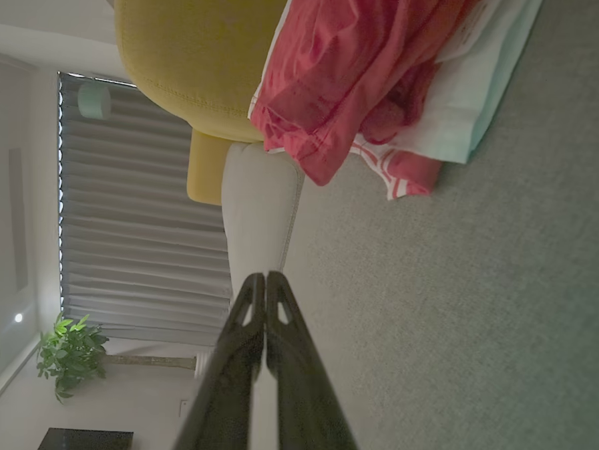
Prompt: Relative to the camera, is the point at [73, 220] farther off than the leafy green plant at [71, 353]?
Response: Yes

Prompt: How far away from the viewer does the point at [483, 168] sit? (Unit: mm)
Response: 161 mm

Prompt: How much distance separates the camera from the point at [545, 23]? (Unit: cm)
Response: 14.5 cm

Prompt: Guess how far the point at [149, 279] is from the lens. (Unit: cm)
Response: 388.6 cm

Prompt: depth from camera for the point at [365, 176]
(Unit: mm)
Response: 259 mm

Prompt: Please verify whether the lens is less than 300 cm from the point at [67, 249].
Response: No

